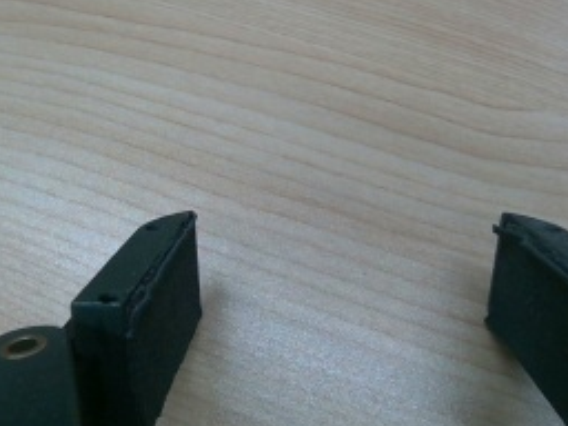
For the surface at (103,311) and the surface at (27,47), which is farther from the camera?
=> surface at (27,47)
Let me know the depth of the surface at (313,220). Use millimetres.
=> 117
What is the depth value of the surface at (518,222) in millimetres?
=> 83
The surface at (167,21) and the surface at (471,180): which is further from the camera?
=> surface at (167,21)
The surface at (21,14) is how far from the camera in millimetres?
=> 160
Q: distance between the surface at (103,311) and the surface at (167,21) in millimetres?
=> 121
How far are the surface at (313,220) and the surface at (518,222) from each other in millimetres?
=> 48
